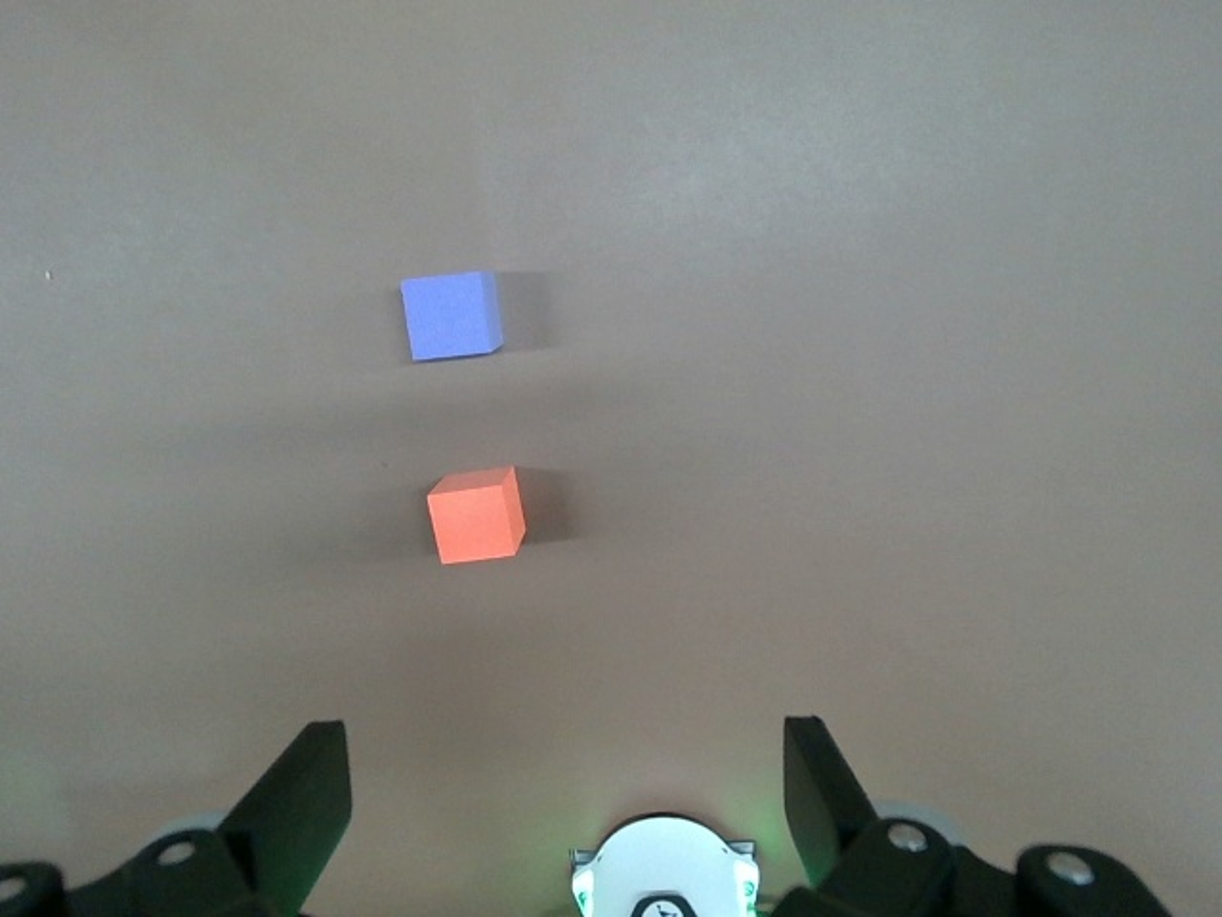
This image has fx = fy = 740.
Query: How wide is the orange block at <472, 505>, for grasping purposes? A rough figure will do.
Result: around 7 cm
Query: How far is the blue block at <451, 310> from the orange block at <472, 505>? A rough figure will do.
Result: around 15 cm
